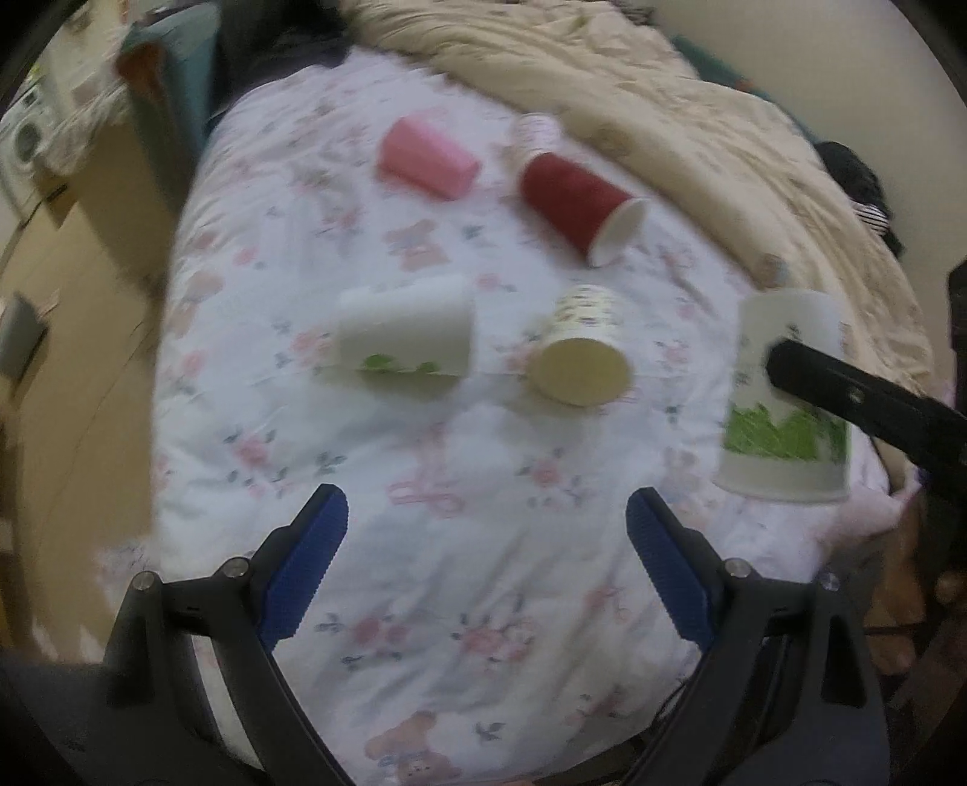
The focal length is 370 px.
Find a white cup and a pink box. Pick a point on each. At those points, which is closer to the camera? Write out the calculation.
White cup: at (414, 326), depth: about 20.8 cm
Pink box: at (424, 156), depth: about 31.0 cm
Compare the depths: 20.8 < 31.0
Closer to the camera: white cup
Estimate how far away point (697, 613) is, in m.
0.063
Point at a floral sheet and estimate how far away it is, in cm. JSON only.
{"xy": [488, 629], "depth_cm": 19.3}
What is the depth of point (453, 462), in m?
0.240
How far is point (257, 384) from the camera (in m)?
0.219
